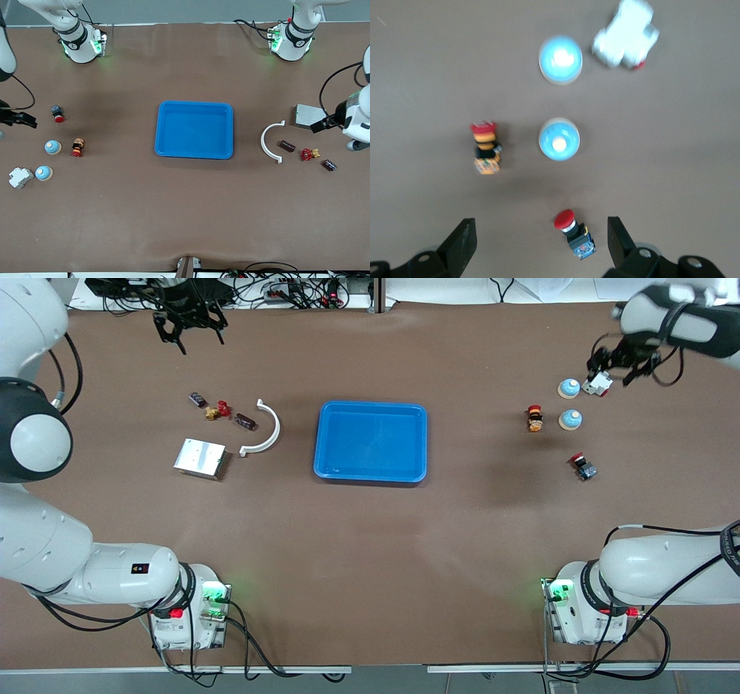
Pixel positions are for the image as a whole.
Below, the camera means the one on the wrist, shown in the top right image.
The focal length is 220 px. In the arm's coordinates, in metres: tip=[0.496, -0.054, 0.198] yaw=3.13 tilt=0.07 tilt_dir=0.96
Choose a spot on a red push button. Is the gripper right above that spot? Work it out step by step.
Red push button: at (573, 232)
Spot straight below the gripper: (552, 159)
Offset right in the picture ≈ 0.031 m
Offset up in the picture ≈ -0.124 m
Picture right, in the arm's axes = (cos(yaw), sin(yaw)) = (cos(3.13), sin(3.13)) = (-1.000, 0.012)
Picture up, in the arm's axes = (-sin(yaw), cos(yaw)) = (-0.012, -1.000)
Move = offset right · picture right + offset up · picture up = 0.031 · (-1.000, 0.012) + (-0.124) · (-0.012, -1.000) = (-0.030, 0.124) m
New position = tip + move = (0.496, -0.054) + (-0.030, 0.124) = (0.466, 0.070) m
Length of the move = √((-0.030)² + 0.124²) = 0.128 m
Lined up (within 0.02 m)? 0.128 ≥ 0.02, so no
